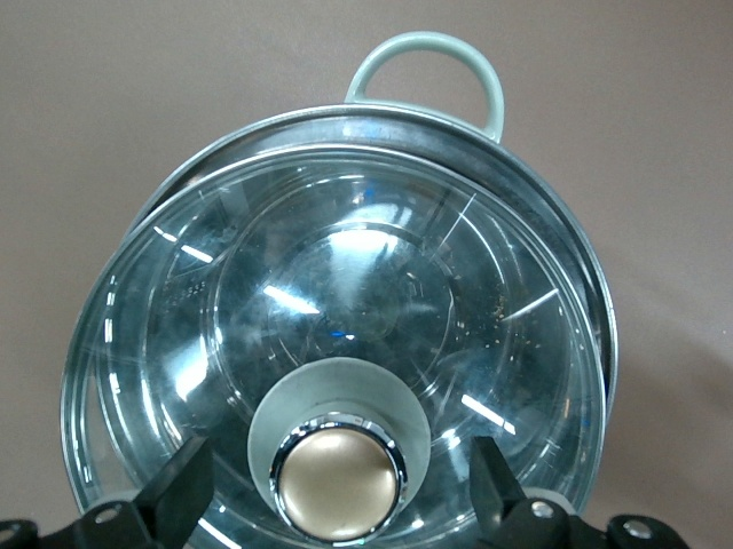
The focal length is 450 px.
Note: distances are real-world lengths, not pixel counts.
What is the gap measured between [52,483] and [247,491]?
300 mm

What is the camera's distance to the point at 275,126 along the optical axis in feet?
0.516

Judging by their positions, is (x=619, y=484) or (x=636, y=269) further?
(x=619, y=484)

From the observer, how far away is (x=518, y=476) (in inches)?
6.79

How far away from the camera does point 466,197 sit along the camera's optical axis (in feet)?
0.508

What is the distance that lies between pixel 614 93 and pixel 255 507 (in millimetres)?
334

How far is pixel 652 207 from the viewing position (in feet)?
1.049

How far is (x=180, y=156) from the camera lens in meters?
0.316

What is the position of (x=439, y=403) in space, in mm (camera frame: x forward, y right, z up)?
(176, 27, -49)

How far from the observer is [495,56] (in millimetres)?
301

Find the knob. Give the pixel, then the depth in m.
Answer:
(338, 482), 0.136 m

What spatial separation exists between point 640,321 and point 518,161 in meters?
0.249

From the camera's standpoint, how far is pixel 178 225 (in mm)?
158

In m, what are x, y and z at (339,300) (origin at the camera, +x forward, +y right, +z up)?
(0.170, -0.012, -0.008)

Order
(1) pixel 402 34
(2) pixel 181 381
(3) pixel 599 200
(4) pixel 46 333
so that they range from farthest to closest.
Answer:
1. (4) pixel 46 333
2. (3) pixel 599 200
3. (1) pixel 402 34
4. (2) pixel 181 381

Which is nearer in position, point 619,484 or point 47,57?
point 47,57

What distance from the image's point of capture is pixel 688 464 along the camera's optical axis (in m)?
0.359

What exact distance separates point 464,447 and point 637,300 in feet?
0.766
